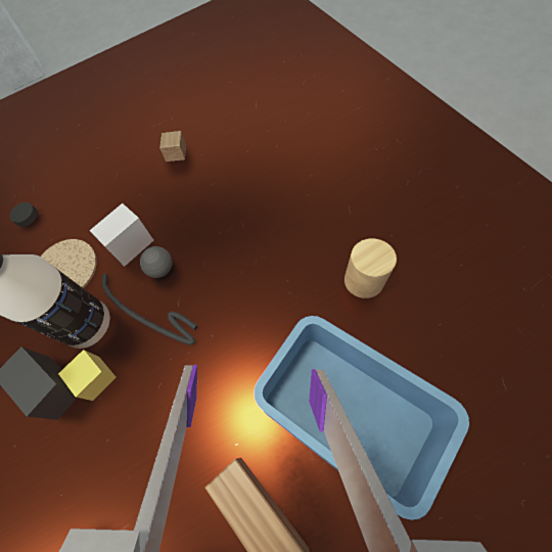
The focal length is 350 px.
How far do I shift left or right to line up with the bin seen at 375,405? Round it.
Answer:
13 cm to the right to line up with the bin seen at 375,405.
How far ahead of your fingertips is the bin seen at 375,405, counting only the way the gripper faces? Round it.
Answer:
18 cm forward.
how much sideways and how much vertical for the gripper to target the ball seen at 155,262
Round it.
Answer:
11 cm to the left and 0 cm up should do it.
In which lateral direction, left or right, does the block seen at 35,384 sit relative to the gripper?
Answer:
The block seen at 35,384? left.
